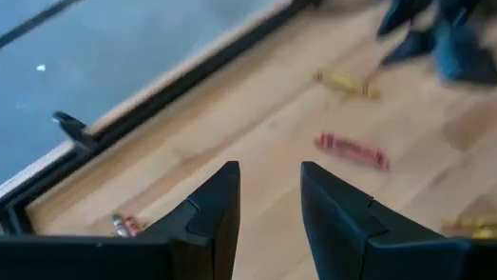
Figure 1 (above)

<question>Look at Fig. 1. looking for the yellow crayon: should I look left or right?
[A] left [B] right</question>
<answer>[B]</answer>
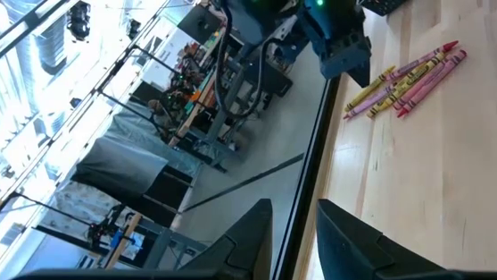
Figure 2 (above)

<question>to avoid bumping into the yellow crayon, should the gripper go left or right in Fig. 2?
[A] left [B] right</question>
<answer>[A]</answer>
